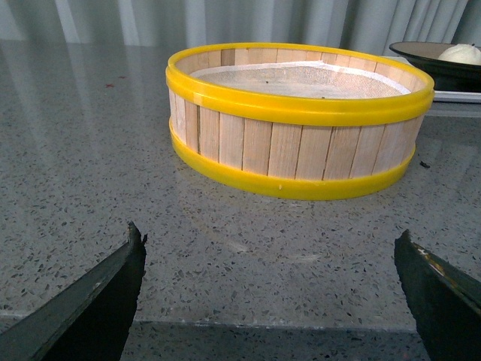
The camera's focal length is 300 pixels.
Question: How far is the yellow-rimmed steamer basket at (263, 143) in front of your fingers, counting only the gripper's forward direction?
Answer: ~94 mm

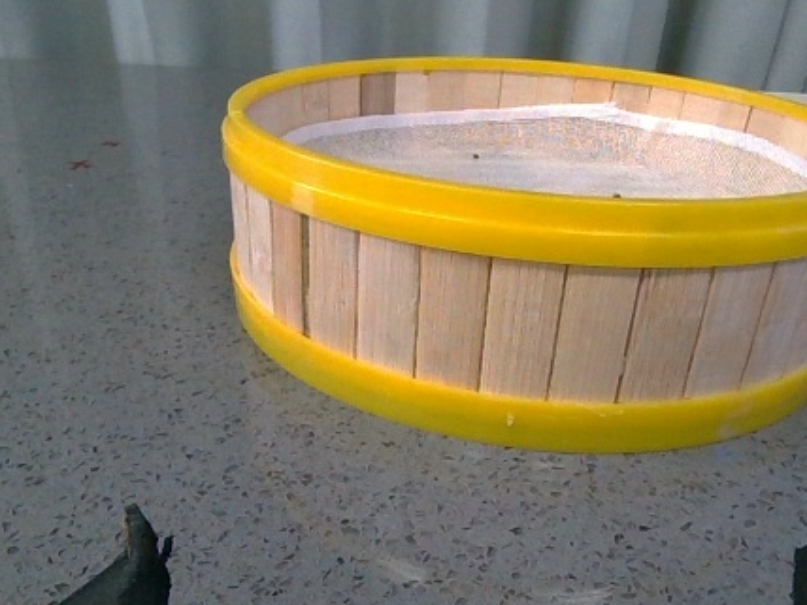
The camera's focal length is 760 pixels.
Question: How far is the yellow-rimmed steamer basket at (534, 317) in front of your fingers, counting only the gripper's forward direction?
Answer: ~90 mm

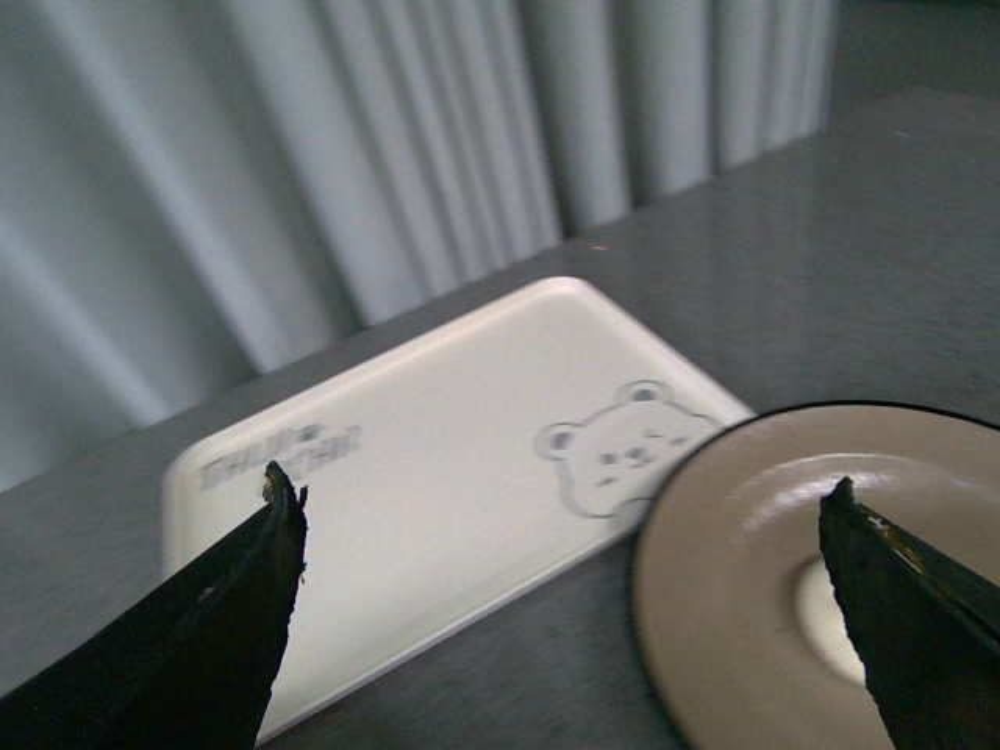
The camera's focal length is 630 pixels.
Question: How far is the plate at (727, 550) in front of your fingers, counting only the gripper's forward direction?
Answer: ~146 mm

